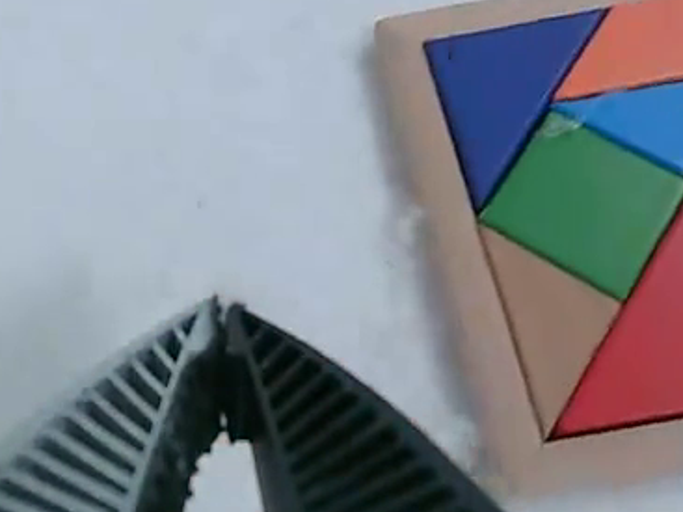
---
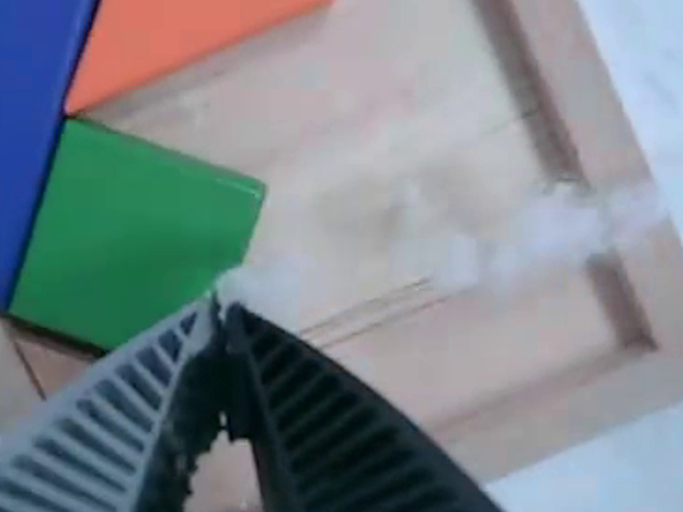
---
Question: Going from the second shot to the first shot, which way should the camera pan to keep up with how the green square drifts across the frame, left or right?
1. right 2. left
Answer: 1

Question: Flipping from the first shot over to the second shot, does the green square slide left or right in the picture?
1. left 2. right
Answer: 1

